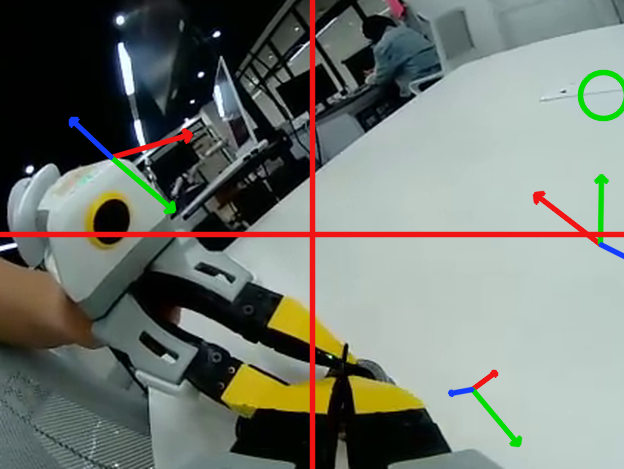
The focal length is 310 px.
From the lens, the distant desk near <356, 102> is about 192.6 centimeters away.
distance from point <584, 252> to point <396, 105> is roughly 215.5 centimeters
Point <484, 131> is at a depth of 33.0 centimeters.
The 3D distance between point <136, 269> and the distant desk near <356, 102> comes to 202.0 centimeters.
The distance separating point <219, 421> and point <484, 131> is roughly 40.9 centimeters.
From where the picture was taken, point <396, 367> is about 15.1 centimeters away.
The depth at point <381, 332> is 18.0 centimeters.
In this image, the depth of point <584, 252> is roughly 12.1 centimeters.
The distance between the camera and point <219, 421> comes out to 19.1 centimeters.
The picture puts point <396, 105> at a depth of 201.9 centimeters.
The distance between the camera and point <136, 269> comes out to 15.5 centimeters.
